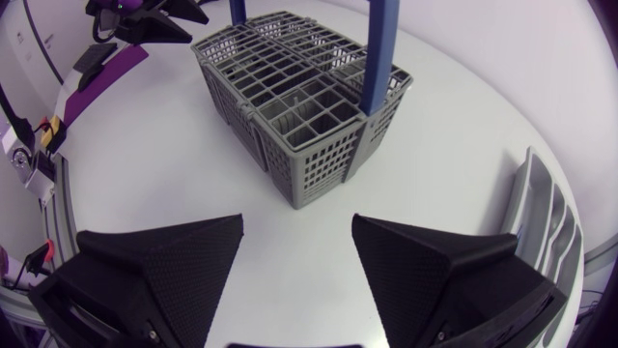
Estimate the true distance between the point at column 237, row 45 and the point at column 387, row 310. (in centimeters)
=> 26.9 centimeters
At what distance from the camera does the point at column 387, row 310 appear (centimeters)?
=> 6.8 centimeters
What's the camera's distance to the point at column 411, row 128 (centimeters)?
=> 30.5 centimeters
